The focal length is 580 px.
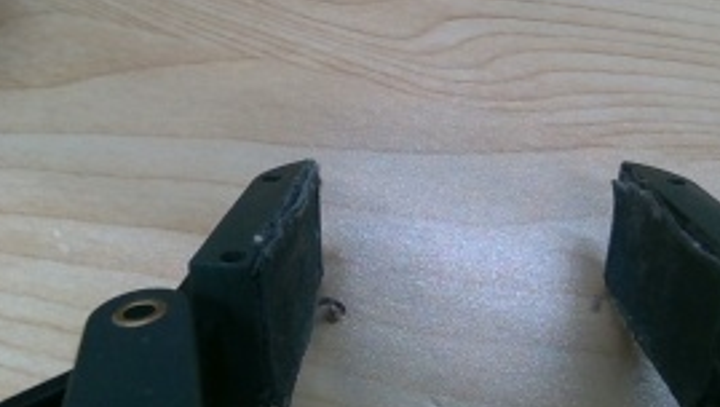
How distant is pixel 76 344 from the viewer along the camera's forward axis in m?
0.11

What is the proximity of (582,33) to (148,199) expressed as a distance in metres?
0.10

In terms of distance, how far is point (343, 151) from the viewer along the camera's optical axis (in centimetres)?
12.2

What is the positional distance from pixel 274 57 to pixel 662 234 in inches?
3.67

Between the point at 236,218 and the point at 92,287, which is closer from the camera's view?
the point at 236,218

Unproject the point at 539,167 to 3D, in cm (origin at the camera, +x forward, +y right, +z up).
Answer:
(11.6, 3.7, 0.7)

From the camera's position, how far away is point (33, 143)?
129 millimetres

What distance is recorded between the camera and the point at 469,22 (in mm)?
136

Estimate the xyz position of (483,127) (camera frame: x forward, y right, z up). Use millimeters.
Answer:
(122, 26, 16)

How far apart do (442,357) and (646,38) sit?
8.9 centimetres

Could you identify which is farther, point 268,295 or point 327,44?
point 327,44

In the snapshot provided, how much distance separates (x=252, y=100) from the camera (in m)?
0.13

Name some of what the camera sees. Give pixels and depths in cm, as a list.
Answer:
- table [654,28]: 13.1 cm

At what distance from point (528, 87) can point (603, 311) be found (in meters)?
0.05

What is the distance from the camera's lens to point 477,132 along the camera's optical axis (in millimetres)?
121

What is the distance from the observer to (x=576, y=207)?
111mm

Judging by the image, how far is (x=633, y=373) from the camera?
96mm
